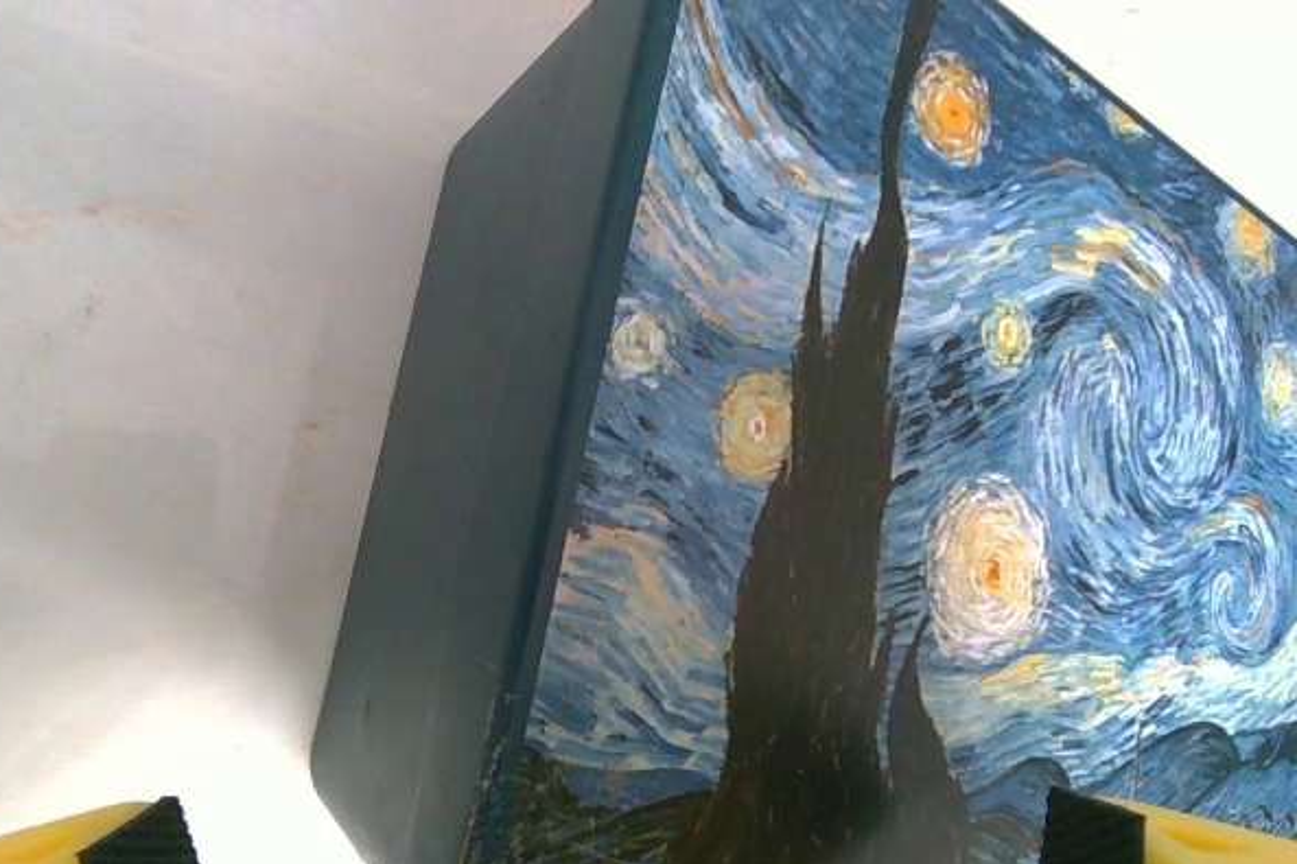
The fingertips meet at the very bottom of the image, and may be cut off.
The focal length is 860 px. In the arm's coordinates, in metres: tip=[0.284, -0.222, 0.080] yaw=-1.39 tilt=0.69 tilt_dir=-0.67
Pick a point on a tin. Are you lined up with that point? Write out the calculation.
Tin: pixel (882, 438)
Spot straight below the gripper: (612, 843)
Offset right in the picture ≈ 0.028 m
Offset up in the picture ≈ 0.044 m
Picture right, in the arm's axes = (cos(yaw), sin(yaw)) = (cos(-1.39), sin(-1.39)) = (0.180, -0.984)
Picture up, in the arm's axes = (-sin(yaw), cos(yaw)) = (0.984, 0.180)
Move = offset right × picture right + offset up × picture up = 0.028 × (0.180, -0.984) + 0.044 × (0.984, 0.180) = (0.048, -0.020) m
Target = tip + move = (0.284, -0.222) + (0.048, -0.020) = (0.332, -0.242) m
Length of the move = √(0.048² + (-0.020)²) = 0.052 m
Lined up (within 0.02 m)? 0.052 ≥ 0.02, so no
